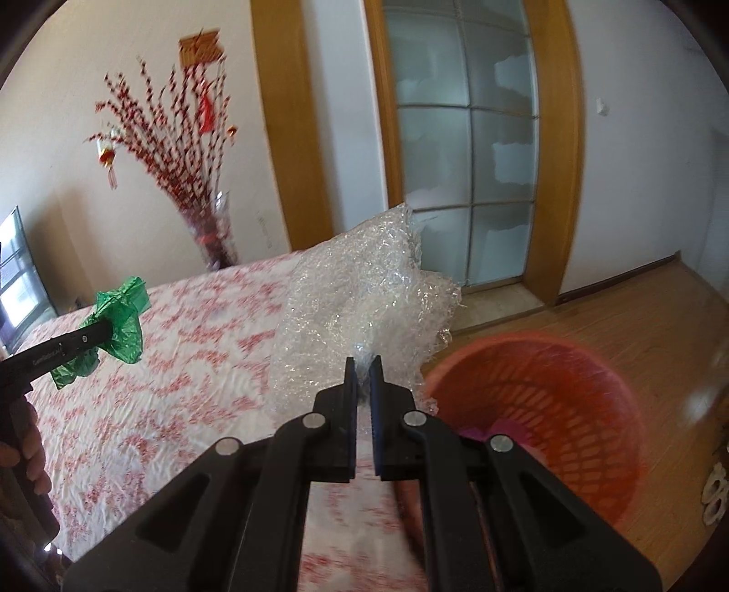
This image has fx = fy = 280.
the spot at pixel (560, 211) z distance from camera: 116.1cm
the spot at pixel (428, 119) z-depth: 105.2cm
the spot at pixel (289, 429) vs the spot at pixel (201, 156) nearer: the spot at pixel (289, 429)
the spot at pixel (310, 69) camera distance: 64.8cm
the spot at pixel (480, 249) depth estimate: 148.6cm
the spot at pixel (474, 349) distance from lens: 30.0cm
